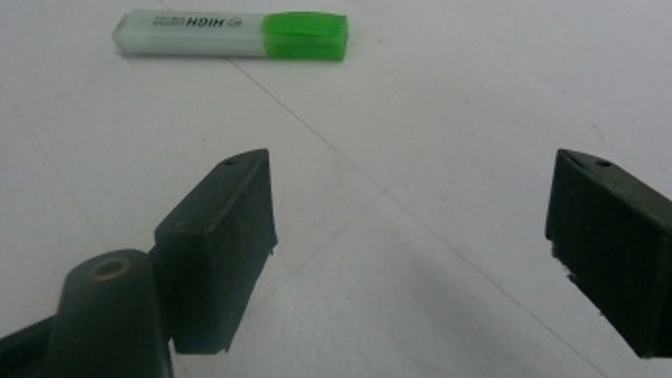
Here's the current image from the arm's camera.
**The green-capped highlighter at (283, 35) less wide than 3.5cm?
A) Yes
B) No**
A) Yes

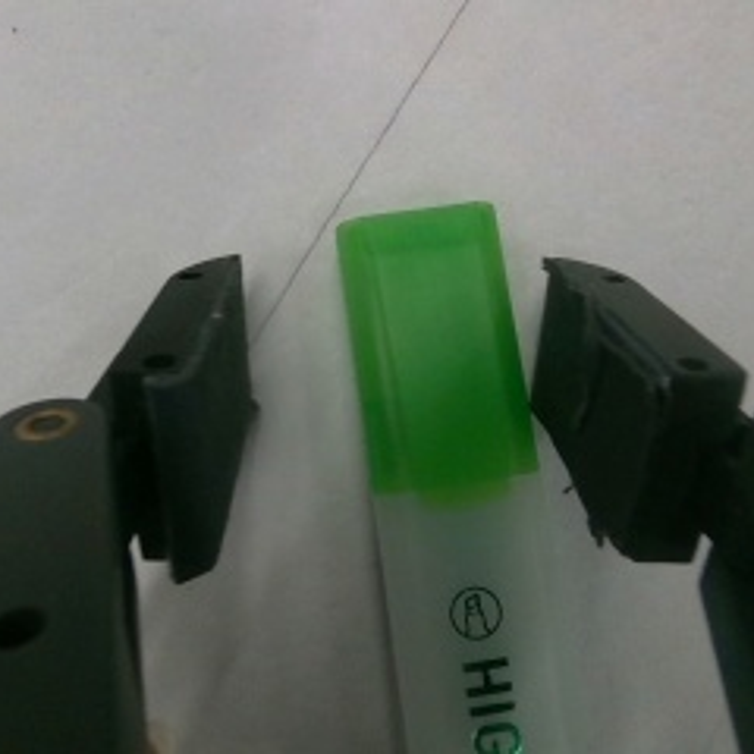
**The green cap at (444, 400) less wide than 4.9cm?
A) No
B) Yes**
B) Yes

